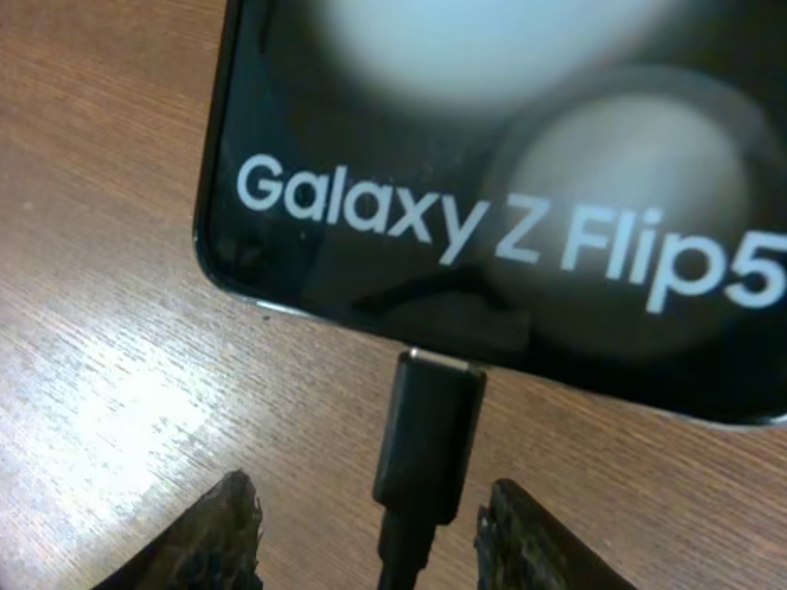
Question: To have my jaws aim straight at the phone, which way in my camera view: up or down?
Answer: The gripper should go up.

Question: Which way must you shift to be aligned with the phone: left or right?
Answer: The phone? right.

